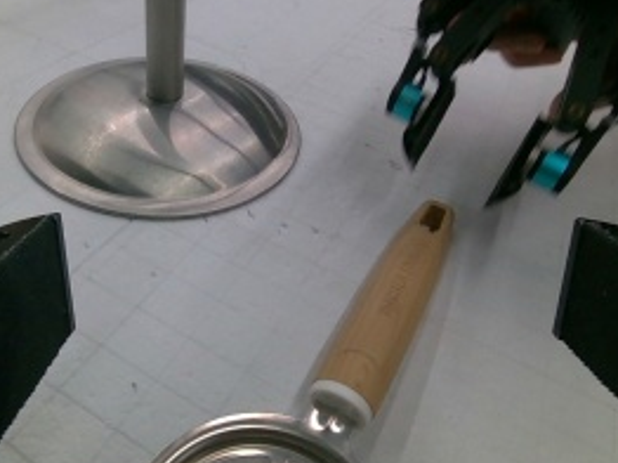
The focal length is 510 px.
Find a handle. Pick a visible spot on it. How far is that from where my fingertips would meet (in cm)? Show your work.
Where the fingertips would meet: pixel (305, 241), depth: about 11.4 cm
Handle: pixel (364, 357), depth: about 16.1 cm
Forward = object depth - fingertip depth = 16.1 - 11.4 = 4.7 cm
Right of the fingertips: about 2.3 cm
Down from the fingertips: about 4.0 cm
Distance = sqrt(forward^2 + right^2 + down^2) = sqrt(4.7^2 + 2.3^2 + 4.0^2) = 6.6 cm
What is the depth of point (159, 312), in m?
0.188
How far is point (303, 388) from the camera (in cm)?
17.3
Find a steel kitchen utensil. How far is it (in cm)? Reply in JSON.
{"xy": [274, 452], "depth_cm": 14.7}
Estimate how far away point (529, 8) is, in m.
0.242
